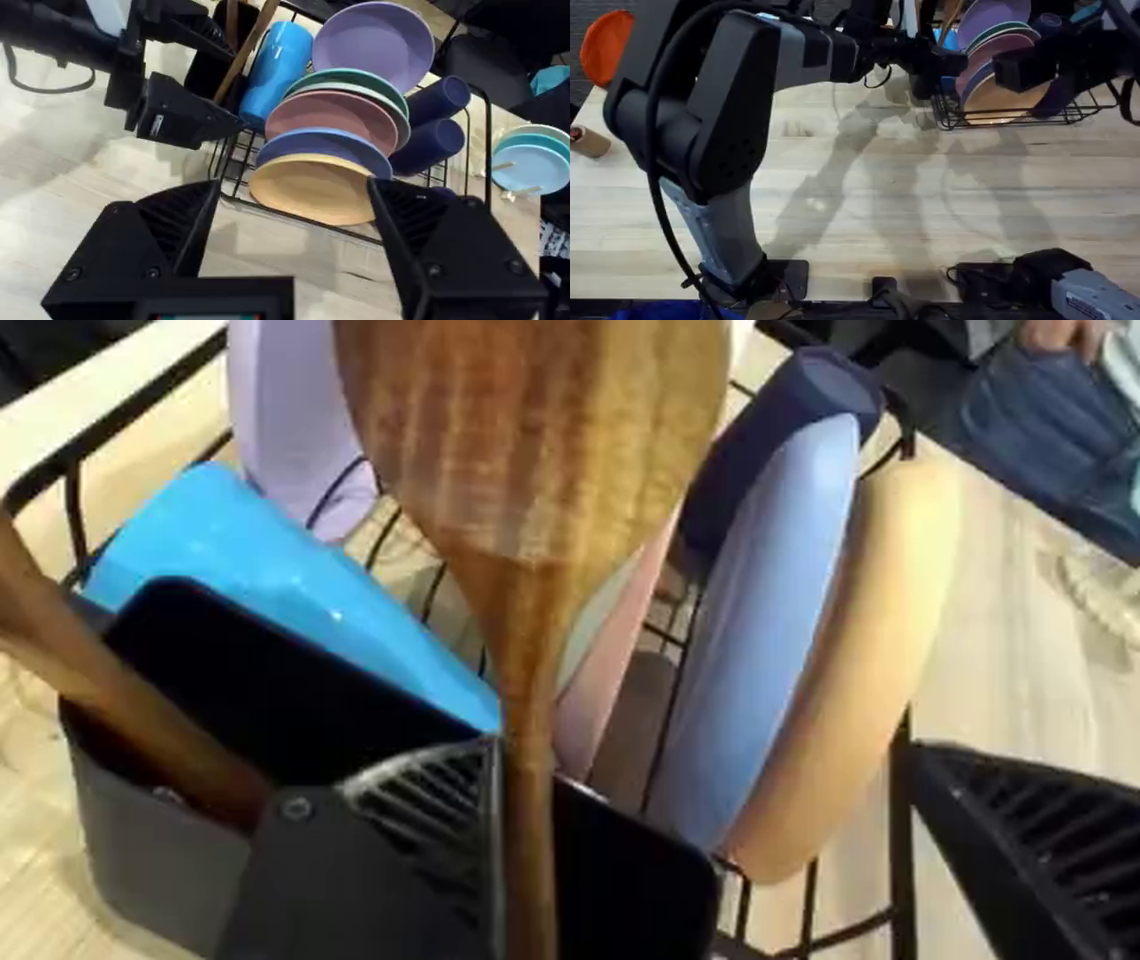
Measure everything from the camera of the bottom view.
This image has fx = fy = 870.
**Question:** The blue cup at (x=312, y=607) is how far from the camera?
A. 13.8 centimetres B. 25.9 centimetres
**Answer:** B. 25.9 centimetres

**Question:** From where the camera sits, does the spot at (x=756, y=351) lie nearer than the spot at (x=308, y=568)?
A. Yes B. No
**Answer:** B. No

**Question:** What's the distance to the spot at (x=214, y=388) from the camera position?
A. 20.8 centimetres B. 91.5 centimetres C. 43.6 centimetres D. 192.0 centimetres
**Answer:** C. 43.6 centimetres

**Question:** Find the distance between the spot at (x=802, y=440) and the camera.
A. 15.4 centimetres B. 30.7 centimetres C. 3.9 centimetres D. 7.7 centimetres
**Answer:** B. 30.7 centimetres

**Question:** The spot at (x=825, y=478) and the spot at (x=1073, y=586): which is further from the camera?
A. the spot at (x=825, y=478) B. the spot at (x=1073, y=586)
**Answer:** B. the spot at (x=1073, y=586)

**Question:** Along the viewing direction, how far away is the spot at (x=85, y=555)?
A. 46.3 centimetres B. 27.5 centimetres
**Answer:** B. 27.5 centimetres

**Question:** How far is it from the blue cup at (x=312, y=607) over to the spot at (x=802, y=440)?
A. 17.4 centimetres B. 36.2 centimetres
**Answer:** A. 17.4 centimetres

